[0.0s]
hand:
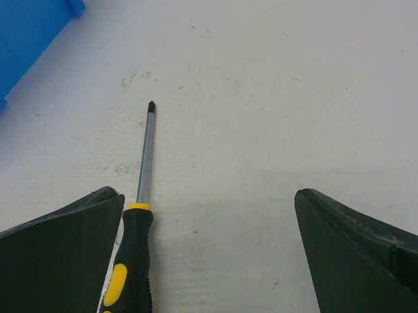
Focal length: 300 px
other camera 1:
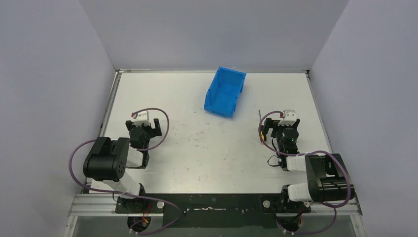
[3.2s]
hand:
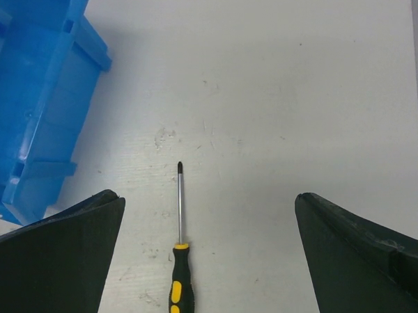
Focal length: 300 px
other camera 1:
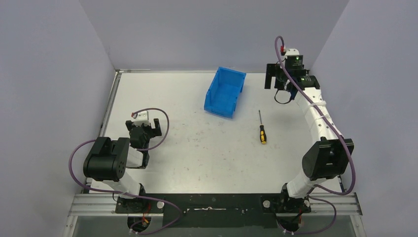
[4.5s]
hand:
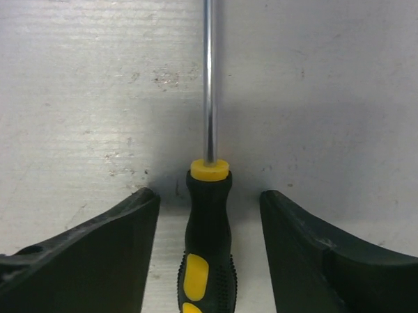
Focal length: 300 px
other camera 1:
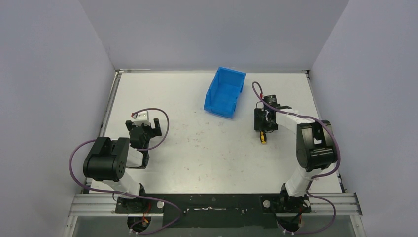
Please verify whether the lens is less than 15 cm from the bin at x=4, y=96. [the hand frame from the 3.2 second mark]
nope
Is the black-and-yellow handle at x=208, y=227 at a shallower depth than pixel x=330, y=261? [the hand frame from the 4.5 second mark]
nope
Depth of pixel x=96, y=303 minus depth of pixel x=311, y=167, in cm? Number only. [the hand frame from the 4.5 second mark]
-6.7
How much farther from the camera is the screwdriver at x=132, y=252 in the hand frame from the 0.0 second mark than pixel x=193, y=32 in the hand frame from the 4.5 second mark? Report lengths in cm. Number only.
6.5
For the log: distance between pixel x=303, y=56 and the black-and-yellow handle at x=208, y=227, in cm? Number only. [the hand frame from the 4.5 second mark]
8.4
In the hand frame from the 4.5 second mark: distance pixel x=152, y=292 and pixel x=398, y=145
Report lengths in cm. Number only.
15.4
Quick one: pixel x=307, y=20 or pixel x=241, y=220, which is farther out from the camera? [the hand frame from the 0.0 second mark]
pixel x=307, y=20
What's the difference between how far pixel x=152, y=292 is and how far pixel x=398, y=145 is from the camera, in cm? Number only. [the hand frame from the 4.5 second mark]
4.2
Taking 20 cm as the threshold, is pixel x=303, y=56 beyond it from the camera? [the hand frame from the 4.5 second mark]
nope
